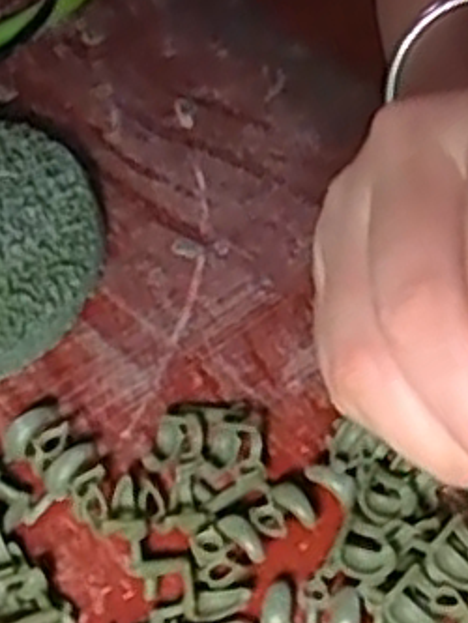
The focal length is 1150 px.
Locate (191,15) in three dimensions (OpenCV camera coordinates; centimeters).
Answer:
(-1.6, -11.7, 46.2)

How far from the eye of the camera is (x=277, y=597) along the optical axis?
31.2 cm

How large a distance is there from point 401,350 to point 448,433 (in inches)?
0.80

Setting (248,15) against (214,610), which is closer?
(214,610)

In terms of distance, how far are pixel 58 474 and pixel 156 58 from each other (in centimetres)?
18.6

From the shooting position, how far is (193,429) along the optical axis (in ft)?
1.125

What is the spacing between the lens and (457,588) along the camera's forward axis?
0.984 feet

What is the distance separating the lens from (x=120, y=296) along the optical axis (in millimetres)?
384

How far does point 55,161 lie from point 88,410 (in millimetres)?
89

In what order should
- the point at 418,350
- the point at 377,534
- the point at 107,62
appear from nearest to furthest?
the point at 418,350, the point at 377,534, the point at 107,62

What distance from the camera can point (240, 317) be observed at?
1.234 feet

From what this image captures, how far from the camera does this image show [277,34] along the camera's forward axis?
0.455 meters

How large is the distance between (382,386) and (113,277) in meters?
0.179

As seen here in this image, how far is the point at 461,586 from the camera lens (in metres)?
0.300

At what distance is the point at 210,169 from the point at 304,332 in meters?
0.078

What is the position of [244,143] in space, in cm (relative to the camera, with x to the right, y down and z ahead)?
(0.4, -6.1, 42.1)

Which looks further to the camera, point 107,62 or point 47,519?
point 107,62

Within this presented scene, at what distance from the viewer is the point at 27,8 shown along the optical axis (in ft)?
1.505

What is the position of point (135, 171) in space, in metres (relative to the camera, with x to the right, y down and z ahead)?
(-0.035, -0.050, 0.414)

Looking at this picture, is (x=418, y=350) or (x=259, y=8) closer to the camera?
(x=418, y=350)

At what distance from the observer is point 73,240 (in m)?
0.374

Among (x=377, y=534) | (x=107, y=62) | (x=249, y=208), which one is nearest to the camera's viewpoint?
(x=377, y=534)
